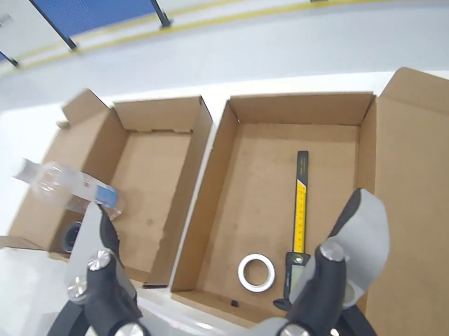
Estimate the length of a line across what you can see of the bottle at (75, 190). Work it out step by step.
Actual size ≈ 17.5 cm
Edges: (17, 170), (123, 207)
Apparent size = sqrt((123 - 17)^2 + (207 - 170)^2) = 112 px
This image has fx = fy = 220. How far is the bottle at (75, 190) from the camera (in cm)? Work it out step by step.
Distance from the camera = focal length * actual size / apparent size = 220 * 17.5 / 112 = 34.4 cm
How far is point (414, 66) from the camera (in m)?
1.188
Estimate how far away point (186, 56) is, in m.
1.894
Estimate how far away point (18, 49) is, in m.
3.081
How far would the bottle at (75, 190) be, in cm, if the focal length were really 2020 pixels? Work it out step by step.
Distance from the camera = focal length * actual size / apparent size = 2020 * 17.5 / 112 = 315.6 cm
